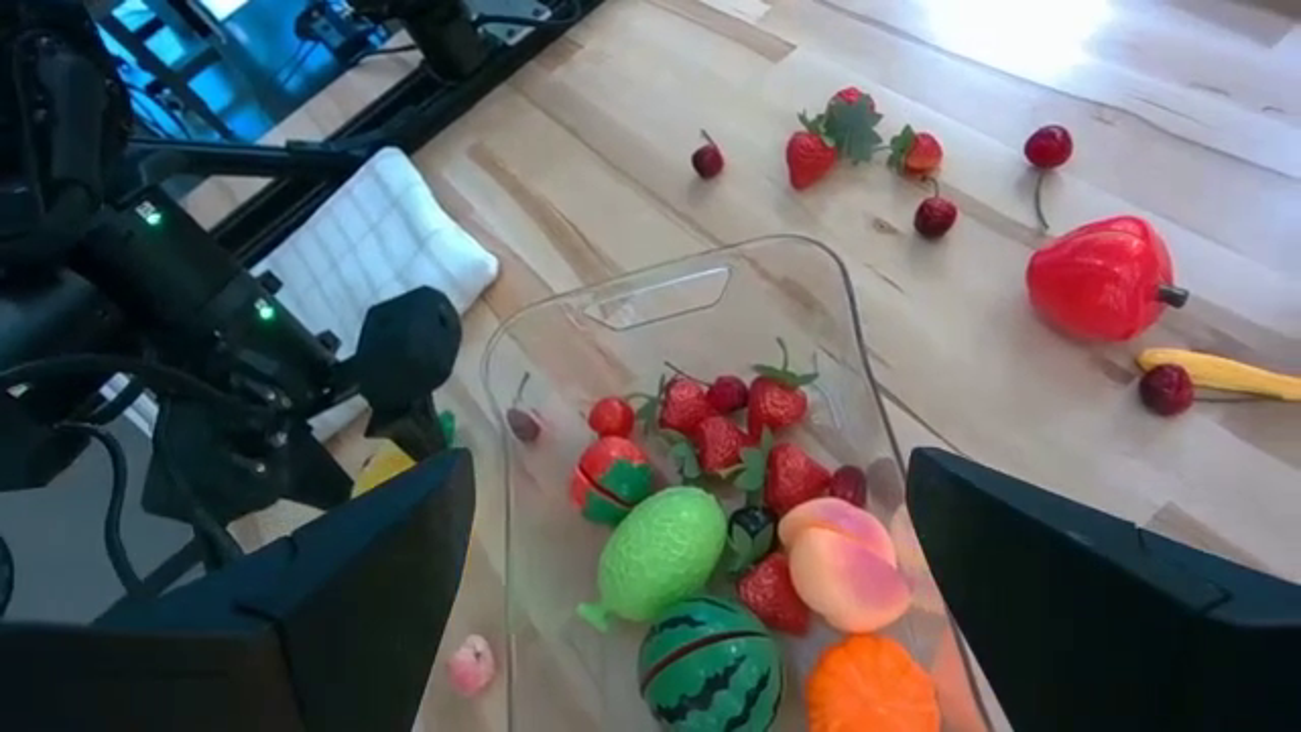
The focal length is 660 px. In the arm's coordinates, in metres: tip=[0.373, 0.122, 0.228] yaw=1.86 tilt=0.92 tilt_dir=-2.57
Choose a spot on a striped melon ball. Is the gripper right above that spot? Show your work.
Striped melon ball: at (710, 676)
Where the gripper would land: (836, 630)
Error right in the image ~ -0.046 m
Error up in the image ~ -0.019 m
Image right, in the arm's axes = (cos(yaw), sin(yaw)) = (cos(1.86), sin(1.86)) = (-0.285, 0.958)
Image up, in the arm's axes = (-sin(yaw), cos(yaw)) = (-0.958, -0.285)
Move = error right * image right + error up * image up = -0.046 * (-0.285, 0.958) + (-0.019) * (-0.958, -0.285) = (0.031, -0.039) m
Goal = tip + move = (0.373, 0.122) + (0.031, -0.039) = (0.404, 0.083) m
Distance to move = sqrt(0.031**2 + (-0.039)**2) = 0.050 m
Lined up (within 0.02 m)? 0.050 >= 0.02, so no
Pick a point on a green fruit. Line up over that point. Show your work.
Green fruit: at (659, 552)
Where the gripper would land: (836, 630)
Error right in the image ~ -0.072 m
Error up in the image ~ 0.035 m
Image right, in the arm's axes = (cos(yaw), sin(yaw)) = (cos(1.86), sin(1.86)) = (-0.285, 0.958)
Image up, in the arm's axes = (-sin(yaw), cos(yaw)) = (-0.958, -0.285)
Move = error right * image right + error up * image up = -0.072 * (-0.285, 0.958) + 0.035 * (-0.958, -0.285) = (-0.013, -0.079) m
Goal = tip + move = (0.373, 0.122) + (-0.013, -0.079) = (0.360, 0.043) m
Distance to move = sqrt((-0.013)**2 + (-0.079)**2) = 0.080 m
Lined up before the move (within 0.02 m)? 0.080 >= 0.02, so no
